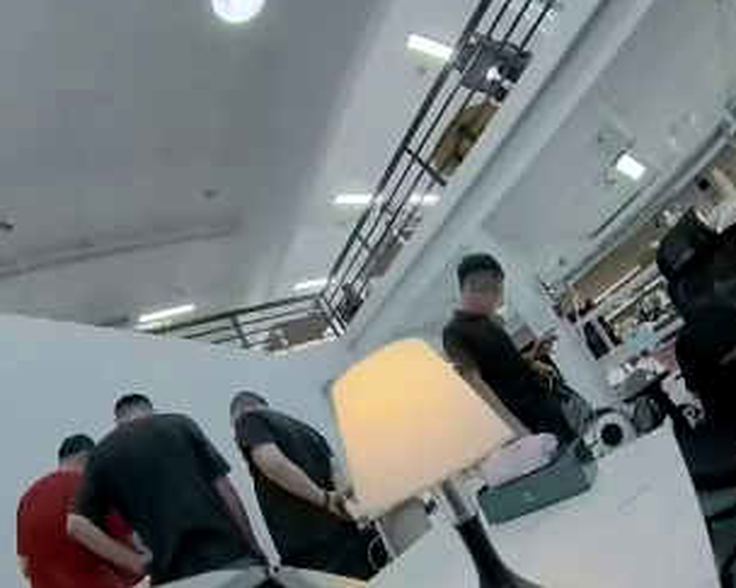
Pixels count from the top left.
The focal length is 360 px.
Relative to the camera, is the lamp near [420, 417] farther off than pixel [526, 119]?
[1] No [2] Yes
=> [1] No
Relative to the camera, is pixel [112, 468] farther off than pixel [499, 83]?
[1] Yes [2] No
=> [2] No
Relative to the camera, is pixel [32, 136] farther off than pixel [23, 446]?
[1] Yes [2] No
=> [1] Yes
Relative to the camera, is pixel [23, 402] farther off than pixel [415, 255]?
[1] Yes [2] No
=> [2] No
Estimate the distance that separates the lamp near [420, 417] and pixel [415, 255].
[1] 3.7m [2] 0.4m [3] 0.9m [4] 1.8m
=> [1] 3.7m
